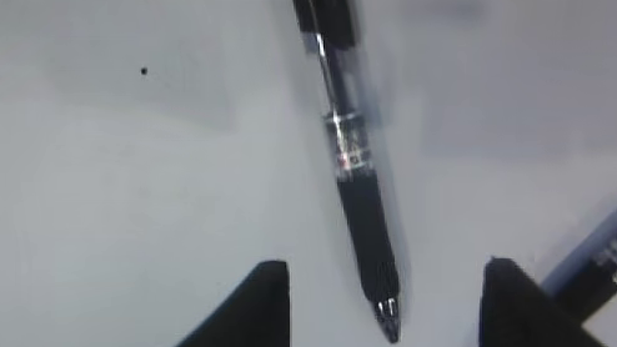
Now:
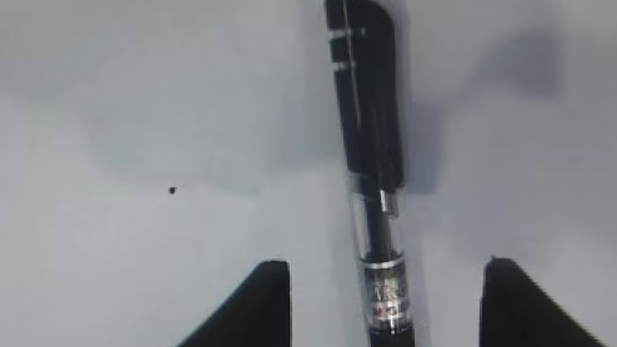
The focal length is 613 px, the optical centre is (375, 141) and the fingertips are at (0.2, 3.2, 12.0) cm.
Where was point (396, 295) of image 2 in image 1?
[357, 145]
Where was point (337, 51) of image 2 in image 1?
out of view
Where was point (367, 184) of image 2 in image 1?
[321, 42]
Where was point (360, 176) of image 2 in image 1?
[313, 36]
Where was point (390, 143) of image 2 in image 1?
[337, 2]
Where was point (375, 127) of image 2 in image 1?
out of view
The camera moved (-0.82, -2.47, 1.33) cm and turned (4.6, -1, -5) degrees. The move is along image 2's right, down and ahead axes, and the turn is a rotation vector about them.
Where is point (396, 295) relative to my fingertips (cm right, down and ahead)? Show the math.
In image 1: (357, 145)
Lens distortion: small
With the camera's turn undone = (357, 145) rotated by (-4.6, 1, 5) degrees = (365, 193)
Disparity in y = 193 − 295 = -102 px
Pixels from centre = 193 − 141 = 52 px
Depth = (focal length × move down − pixels from centre × move ahead) ÷ disparity = (613 × (-2.47) − 52 × 1.33) ÷ (-102) = (-1514.11 − 69.16) ÷ (-102) = -1583.27 ÷ (-102) = 15.5 cm
Right of the camera = (x − centre x) × depth ÷ focal length = (396 − 375) × 15.5 ÷ 613 = 0.5 cm
Down from the camera = (y − centre y) × depth ÷ focal length = (295 − 141) × 15.5 ÷ 613 = 3.9 cm
From the fingertips = (right, down, depth) − fingertips = (0.5, 3.9, 15.5) − (0.2, 3.2, 12.0) = (0.3, 0.7, 3.5) cm
Is that point where the fingertips would close? no
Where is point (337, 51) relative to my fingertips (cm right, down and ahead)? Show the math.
In image 1: out of view, so can't triangulate
Depth ≈ 14.8 cm
Right of the camera = (x − centre x) × depth ÷ focal length = (337 − 375) × 14.8 ÷ 613 = -0.9 cm
Down from the camera = (y − centre y) × depth ÷ focal length = (51 − 141) × 14.8 ÷ 613 = -2.2 cm
From the fingertips = (right, down, depth) − fingertips = (-0.9, -2.2, 14.8) − (0.2, 3.2, 12.0) = (-1.1, -5.4, 2.8) cm
Is that point where the fingertips would close? no
